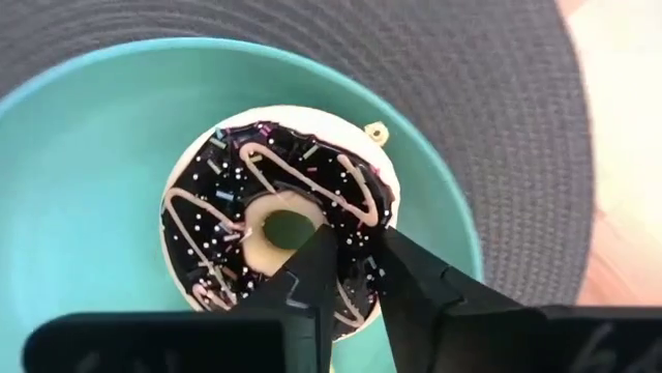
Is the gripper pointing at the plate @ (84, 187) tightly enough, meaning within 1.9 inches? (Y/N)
N
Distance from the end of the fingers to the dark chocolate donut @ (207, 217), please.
1.9 inches
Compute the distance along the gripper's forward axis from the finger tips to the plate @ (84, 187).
1.2 inches
